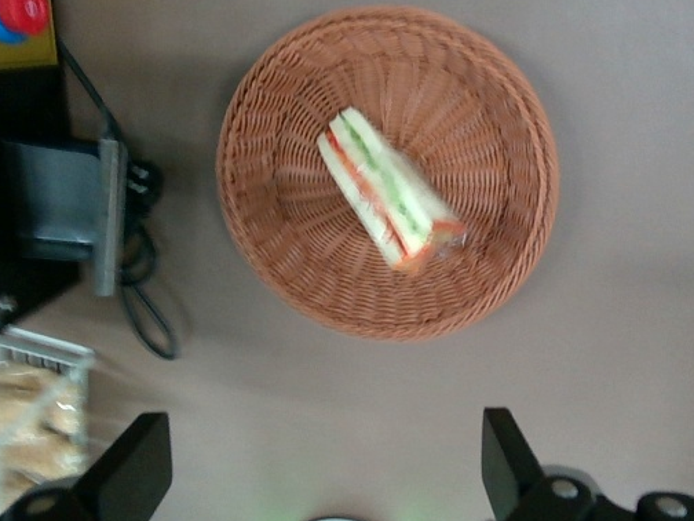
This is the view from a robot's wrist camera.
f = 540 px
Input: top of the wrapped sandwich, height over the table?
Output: 13.3 centimetres
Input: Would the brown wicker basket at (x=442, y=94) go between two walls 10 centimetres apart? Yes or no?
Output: No
